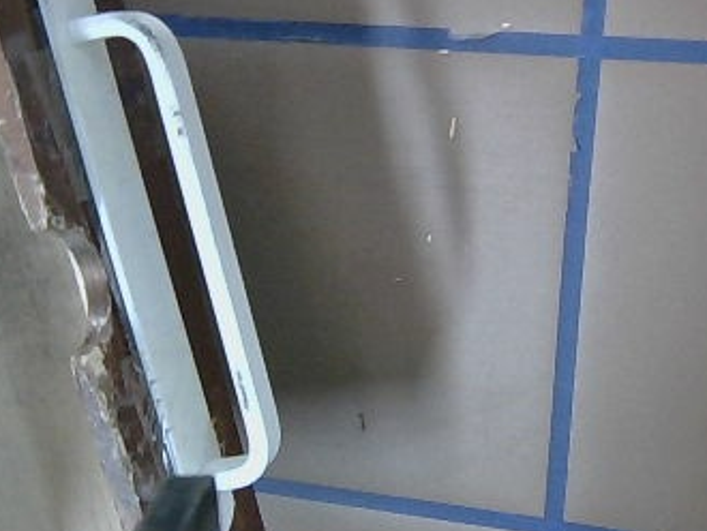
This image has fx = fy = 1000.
Planning a pinch grasp on the handle: how wide is it, in centimetres? Roughly is fine.
=> roughly 4 centimeters
Give me the longest visible dimension of the handle. Use centimetres. Roughly is fine.
=> roughly 16 centimeters
